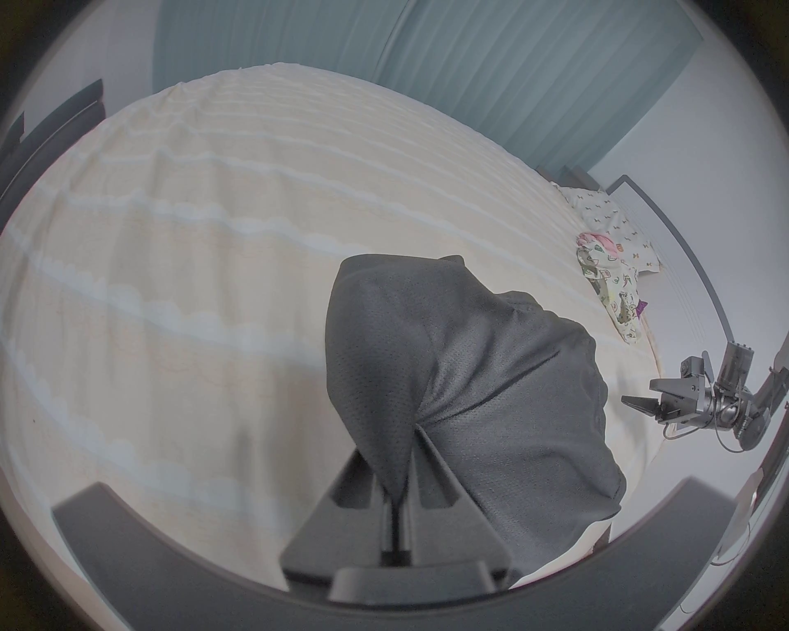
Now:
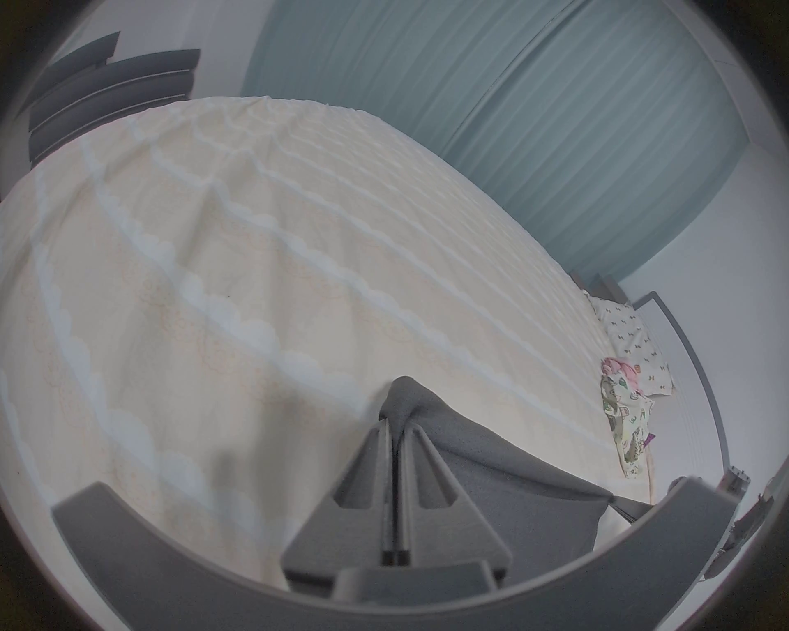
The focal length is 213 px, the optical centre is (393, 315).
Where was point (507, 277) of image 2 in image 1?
[449, 161]
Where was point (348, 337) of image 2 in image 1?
[284, 202]
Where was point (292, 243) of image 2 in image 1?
[230, 163]
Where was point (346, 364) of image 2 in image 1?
[284, 217]
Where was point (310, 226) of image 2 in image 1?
[243, 150]
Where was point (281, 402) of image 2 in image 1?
[235, 246]
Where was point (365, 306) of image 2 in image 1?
[296, 184]
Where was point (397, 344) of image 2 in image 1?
[328, 202]
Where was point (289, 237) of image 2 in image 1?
[227, 160]
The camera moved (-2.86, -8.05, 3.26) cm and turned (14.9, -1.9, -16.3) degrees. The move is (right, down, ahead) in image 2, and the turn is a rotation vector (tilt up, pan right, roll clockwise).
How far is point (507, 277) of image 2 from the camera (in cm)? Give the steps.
In image 1: (449, 161)
Lens distortion: too large to triangulate
Depth ≈ 35.6 cm
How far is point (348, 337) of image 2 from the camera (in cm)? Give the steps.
In image 1: (284, 202)
Lens distortion: too large to triangulate
Depth ≈ 13.2 cm
